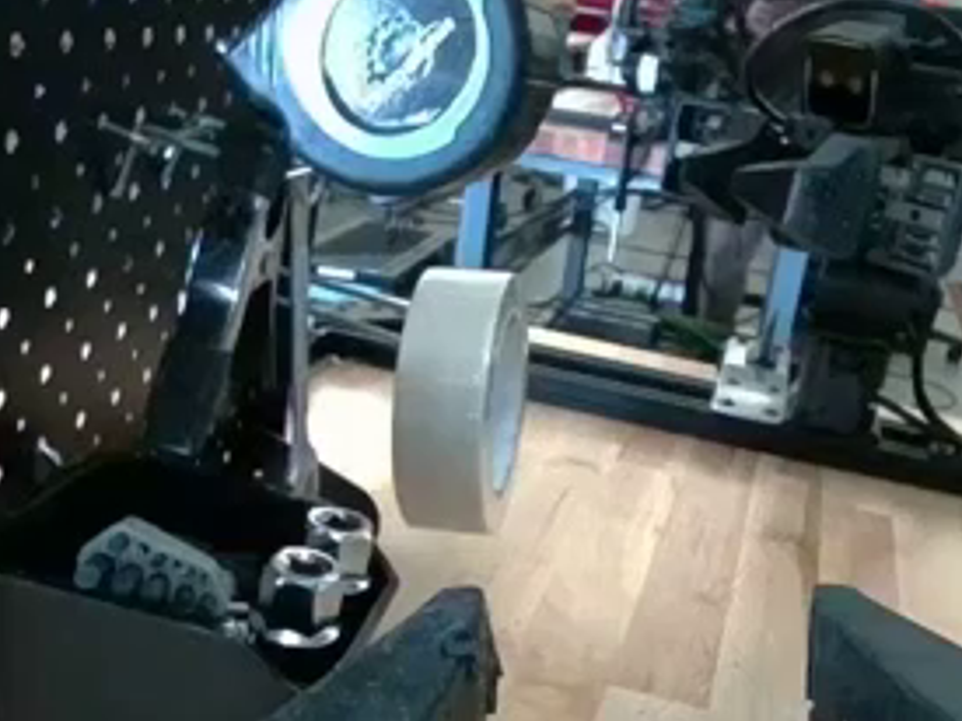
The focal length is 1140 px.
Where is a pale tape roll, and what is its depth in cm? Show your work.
Position in the image: (460, 369)
Endpoints: (450, 530), (469, 271)
Span in pixels = sqrt((469 - 450)^2 + (530 - 271)^2) = 260 px
Actual span ≈ 10.7 cm
Distance from the camera = focal length * actual span / span in pixels = 1140 * 10.7 / 260 = 46.9 cm
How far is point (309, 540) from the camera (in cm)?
36.1
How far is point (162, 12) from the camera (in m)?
0.36
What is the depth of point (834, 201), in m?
0.56
